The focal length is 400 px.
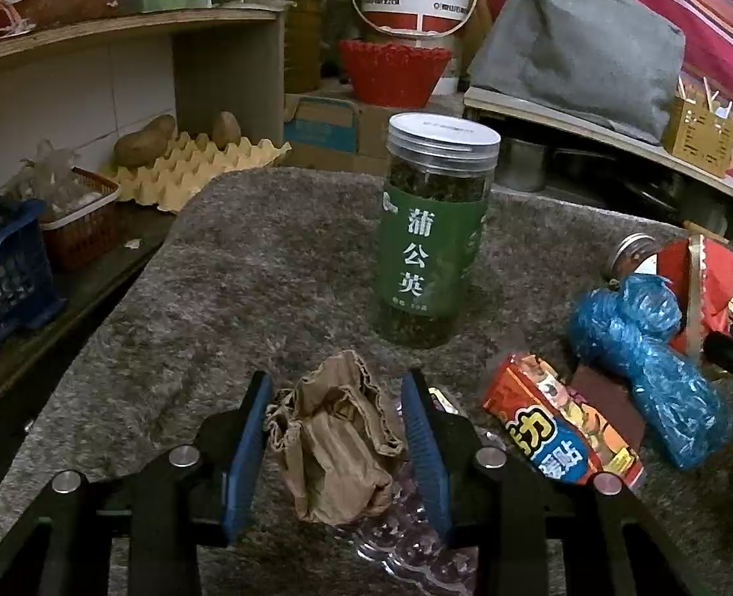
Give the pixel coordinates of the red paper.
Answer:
(701, 286)

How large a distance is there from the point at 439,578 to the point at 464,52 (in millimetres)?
1046

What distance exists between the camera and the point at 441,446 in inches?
3.29

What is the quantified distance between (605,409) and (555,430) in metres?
0.06

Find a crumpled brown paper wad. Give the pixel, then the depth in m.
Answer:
[336, 442], 0.107 m

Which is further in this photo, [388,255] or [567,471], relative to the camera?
[388,255]

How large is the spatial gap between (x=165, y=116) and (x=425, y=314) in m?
0.71

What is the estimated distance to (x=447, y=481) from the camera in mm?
74

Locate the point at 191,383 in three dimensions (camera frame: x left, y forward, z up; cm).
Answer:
(9.4, 20.1, -4.8)

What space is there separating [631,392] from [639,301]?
5.4 cm

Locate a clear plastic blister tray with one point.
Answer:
[414,546]

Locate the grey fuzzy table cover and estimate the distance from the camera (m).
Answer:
(239, 273), 0.282 m

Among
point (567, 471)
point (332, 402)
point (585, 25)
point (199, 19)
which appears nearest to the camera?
point (332, 402)

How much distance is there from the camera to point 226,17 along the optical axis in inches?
18.25

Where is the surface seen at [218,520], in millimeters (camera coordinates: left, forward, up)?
(26, 61, -41)

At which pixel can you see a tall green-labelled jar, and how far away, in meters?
[434,234], 0.197 meters

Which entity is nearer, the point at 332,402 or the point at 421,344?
the point at 332,402

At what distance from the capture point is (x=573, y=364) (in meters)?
0.24

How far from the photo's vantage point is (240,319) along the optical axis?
0.24 metres

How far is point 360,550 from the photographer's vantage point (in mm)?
142

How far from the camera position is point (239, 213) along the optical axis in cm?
35.3

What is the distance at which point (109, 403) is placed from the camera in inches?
7.11
